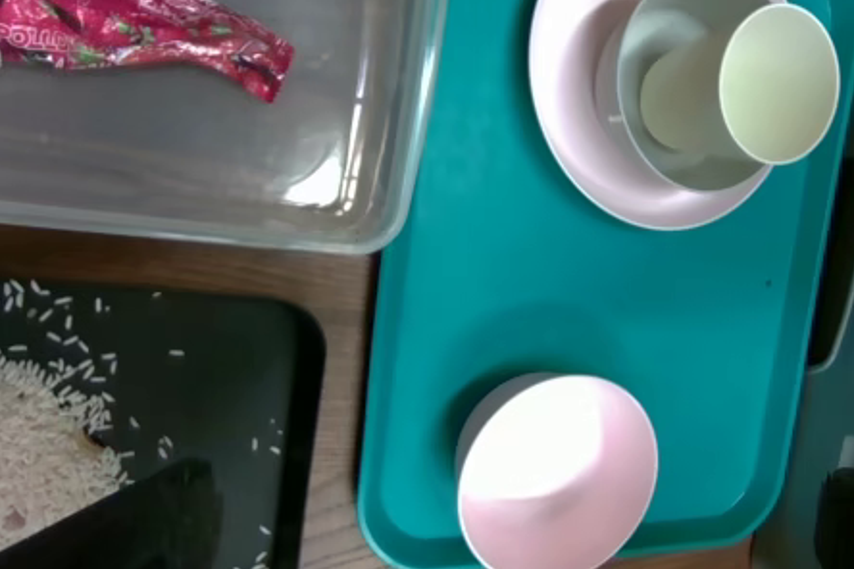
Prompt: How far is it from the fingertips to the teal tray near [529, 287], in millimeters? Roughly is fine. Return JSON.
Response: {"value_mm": 275}

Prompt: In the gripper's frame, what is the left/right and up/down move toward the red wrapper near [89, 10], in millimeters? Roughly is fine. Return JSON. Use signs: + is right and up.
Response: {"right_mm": -172, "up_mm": 57}

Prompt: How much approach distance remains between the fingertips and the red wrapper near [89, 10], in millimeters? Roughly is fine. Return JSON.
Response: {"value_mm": 195}

